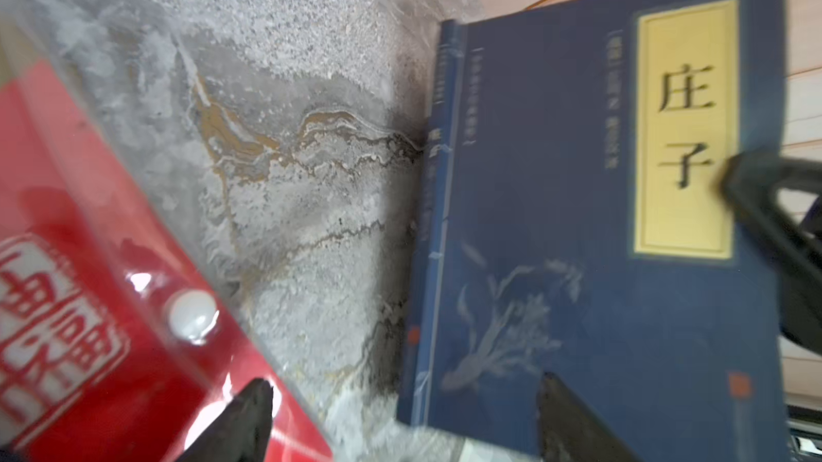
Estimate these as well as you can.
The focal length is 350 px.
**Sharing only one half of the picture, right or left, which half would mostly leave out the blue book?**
Left.

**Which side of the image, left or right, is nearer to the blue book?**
Right.

